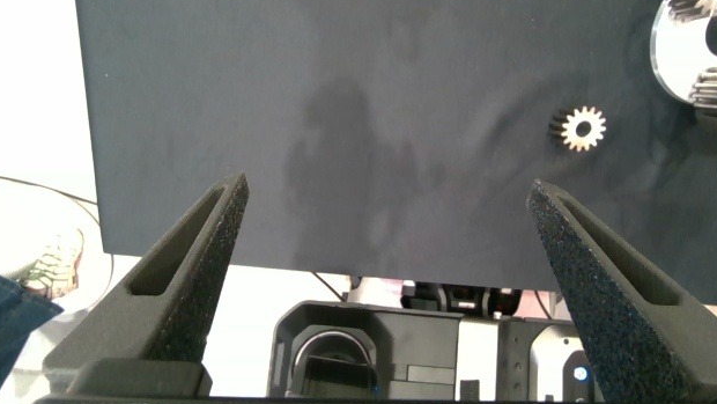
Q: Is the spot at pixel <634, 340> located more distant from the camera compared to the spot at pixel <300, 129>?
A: Nope
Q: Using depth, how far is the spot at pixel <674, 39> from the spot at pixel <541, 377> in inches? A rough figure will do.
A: 16
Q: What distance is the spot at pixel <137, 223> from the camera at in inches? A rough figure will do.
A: 15
